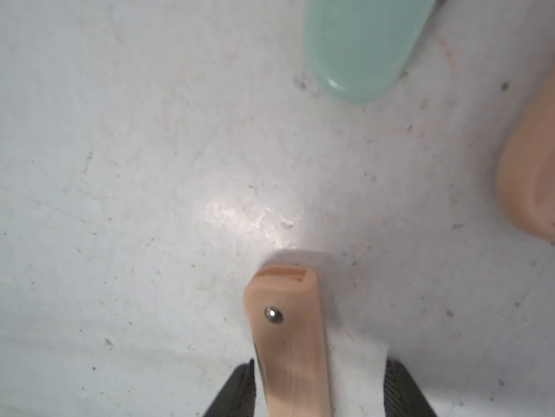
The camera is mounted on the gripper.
is the camera less than 200 millimeters away from the marble tabletop at pixel 100,212 Yes.
Relative to the camera, is the spot at 112,252 farther off than the spot at 223,404? Yes.
Depth to the peach folding fruit knife at pixel 294,360, please. No need to be exact. 90 millimeters.
The spot at 40,86 — depth? No need to be exact. 97 millimeters.
Is the spot at 388,259 more than 200 millimeters from where the picture was taken? No.
Length of the straight line joining the marble tabletop at pixel 100,212 and the peach folding fruit knife at pixel 294,360? No need to be exact. 74 millimeters.
Kindly provide the distance between the spot at 184,359 and the spot at 223,404. No need to be exact. 48 millimeters.
